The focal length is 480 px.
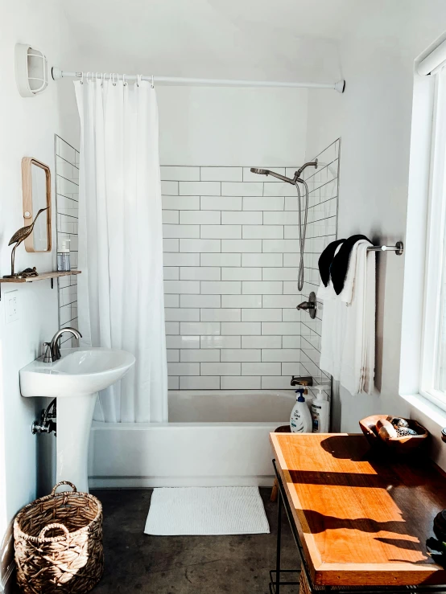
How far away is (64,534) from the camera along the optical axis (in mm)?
2047

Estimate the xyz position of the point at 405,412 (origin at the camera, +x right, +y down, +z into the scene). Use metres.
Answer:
(0.68, 0.43, 1.80)

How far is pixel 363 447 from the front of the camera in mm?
1642

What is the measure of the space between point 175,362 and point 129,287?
103cm

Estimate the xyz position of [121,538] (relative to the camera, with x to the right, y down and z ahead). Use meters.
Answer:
(-0.49, 1.18, 2.35)

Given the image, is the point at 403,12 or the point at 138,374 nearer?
the point at 403,12

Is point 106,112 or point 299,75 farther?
point 299,75

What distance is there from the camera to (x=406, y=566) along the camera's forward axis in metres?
1.02

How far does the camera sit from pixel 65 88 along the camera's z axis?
292 centimetres

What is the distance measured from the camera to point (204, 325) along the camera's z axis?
357 centimetres

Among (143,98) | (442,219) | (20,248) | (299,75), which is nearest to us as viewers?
(442,219)

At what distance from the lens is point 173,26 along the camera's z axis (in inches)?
108

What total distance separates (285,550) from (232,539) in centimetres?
26

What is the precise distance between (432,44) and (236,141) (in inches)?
78.6

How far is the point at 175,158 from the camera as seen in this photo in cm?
344

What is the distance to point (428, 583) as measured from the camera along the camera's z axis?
39.7 inches

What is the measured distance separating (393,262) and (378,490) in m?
0.92

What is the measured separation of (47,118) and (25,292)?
0.96m

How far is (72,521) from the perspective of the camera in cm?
216

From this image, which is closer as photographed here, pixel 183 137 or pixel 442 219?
pixel 442 219

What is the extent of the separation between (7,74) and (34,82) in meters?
0.19

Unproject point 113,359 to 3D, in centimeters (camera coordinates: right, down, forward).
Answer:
(-58, 33, 252)

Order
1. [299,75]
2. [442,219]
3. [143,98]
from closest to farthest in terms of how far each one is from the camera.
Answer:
[442,219] < [143,98] < [299,75]
